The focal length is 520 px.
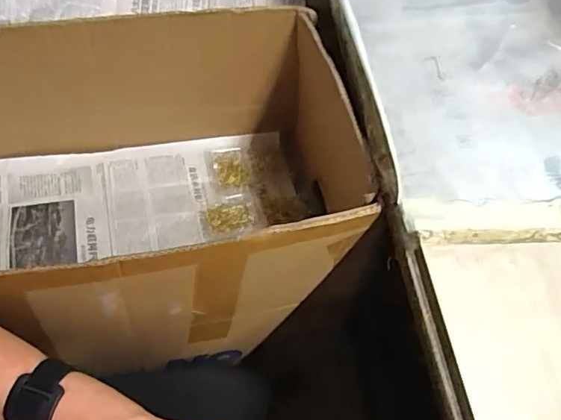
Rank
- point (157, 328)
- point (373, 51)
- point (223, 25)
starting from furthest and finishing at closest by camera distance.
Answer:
1. point (223, 25)
2. point (373, 51)
3. point (157, 328)

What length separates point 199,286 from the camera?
0.508 meters

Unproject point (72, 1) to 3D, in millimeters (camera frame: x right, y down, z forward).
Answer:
(-290, -289, 718)

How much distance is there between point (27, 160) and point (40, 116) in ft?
0.268

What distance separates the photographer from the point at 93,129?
2.484 feet

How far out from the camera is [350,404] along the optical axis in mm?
961

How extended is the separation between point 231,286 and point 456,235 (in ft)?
0.688

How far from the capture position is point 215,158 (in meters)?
0.811

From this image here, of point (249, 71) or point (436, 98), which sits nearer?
point (436, 98)

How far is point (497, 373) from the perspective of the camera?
1.313ft

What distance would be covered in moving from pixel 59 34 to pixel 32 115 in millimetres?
137

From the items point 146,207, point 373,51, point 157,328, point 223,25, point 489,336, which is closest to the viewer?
point 489,336

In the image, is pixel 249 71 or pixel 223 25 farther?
pixel 249 71

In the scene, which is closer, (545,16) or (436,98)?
(436,98)

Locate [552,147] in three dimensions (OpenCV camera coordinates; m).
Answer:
(0.248, -0.056, 0.539)

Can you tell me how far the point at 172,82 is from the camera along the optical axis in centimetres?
74.0

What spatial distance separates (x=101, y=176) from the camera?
768 mm

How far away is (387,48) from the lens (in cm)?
60.9

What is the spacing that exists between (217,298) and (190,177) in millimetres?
307

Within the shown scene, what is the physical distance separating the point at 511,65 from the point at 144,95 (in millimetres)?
454

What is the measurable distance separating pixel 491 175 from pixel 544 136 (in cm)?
7.6

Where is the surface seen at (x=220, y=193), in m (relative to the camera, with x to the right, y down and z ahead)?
(-0.091, -0.023, 0.771)

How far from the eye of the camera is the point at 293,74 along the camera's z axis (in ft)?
2.526
